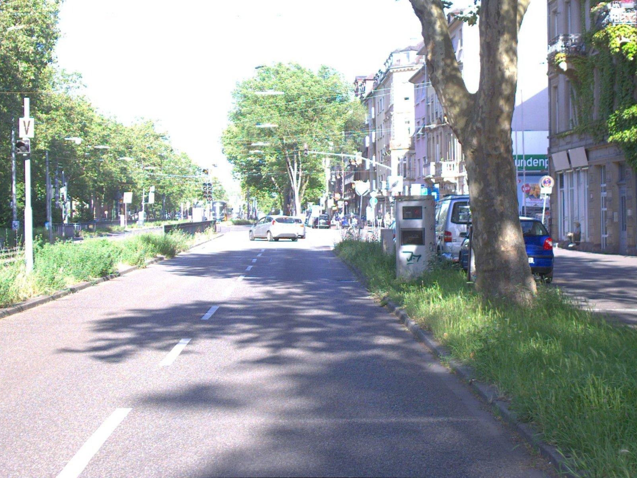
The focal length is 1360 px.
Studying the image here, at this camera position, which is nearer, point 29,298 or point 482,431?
point 482,431

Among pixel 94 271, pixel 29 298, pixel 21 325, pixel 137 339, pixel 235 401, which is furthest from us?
pixel 94 271

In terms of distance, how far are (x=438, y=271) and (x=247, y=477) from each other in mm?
19223

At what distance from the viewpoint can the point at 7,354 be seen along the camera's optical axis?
49.2ft

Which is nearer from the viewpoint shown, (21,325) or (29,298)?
(21,325)

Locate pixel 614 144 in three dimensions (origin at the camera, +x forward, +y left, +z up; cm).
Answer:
(5158, -1115, 355)

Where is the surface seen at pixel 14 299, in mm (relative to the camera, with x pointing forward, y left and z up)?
(19759, 4409, -869)

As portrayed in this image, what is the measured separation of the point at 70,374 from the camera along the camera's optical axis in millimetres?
13118

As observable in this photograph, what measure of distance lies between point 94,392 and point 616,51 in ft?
127

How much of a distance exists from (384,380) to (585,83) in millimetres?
45132

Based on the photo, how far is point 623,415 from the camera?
27.8ft

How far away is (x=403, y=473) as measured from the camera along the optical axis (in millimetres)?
8180

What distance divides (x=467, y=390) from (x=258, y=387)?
73.4 inches

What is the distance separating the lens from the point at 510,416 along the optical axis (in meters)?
10.1

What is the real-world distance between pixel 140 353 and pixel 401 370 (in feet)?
10.5

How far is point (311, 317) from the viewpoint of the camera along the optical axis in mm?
20996

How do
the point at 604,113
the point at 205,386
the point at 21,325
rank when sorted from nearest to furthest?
1. the point at 205,386
2. the point at 21,325
3. the point at 604,113

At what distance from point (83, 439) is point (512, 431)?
305 centimetres

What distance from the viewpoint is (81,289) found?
80.7ft

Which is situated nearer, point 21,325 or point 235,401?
point 235,401

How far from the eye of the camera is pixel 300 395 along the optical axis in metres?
11.7

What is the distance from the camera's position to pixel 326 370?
13.6m

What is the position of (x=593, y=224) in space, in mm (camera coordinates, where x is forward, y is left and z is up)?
(55940, -11257, 587)
